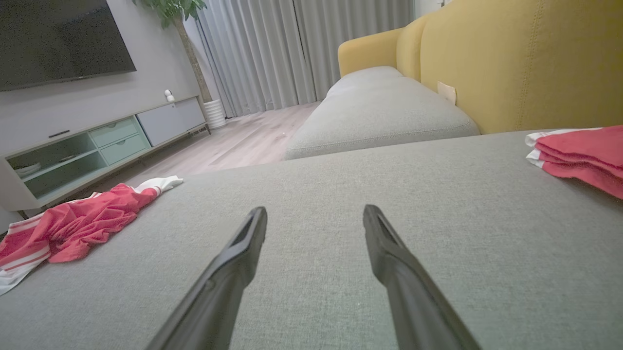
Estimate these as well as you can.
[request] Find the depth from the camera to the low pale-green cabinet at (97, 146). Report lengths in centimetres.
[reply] about 184.9 centimeters
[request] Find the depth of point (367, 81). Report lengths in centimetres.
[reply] about 152.0 centimeters
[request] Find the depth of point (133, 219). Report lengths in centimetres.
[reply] about 40.1 centimeters
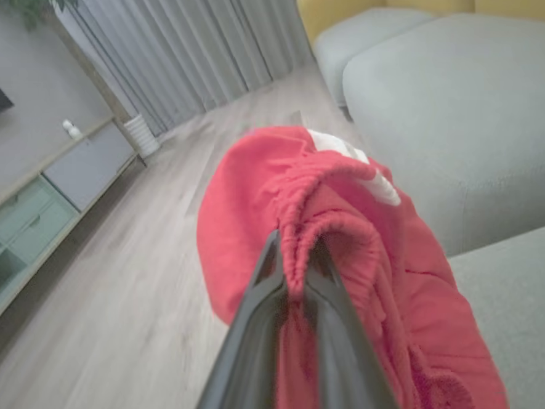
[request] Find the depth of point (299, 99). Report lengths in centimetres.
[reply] about 245.2 centimeters
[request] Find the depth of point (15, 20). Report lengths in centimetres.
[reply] about 250.0 centimeters
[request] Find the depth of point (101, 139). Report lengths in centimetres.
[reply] about 242.1 centimeters
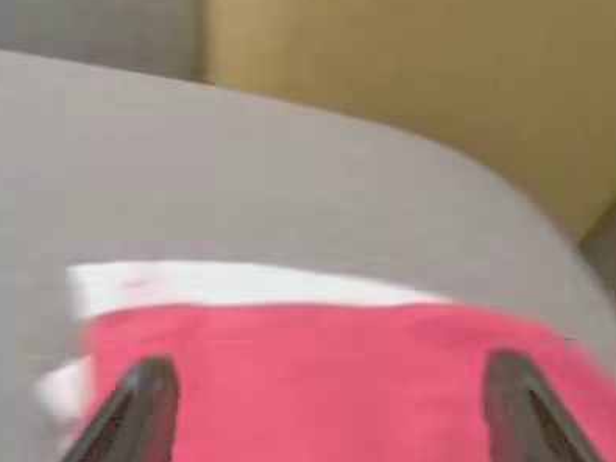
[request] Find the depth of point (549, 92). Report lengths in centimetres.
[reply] about 48.4 centimeters
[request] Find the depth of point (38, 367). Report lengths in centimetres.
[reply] about 19.6 centimeters
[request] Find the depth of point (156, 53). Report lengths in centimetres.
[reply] about 51.8 centimeters
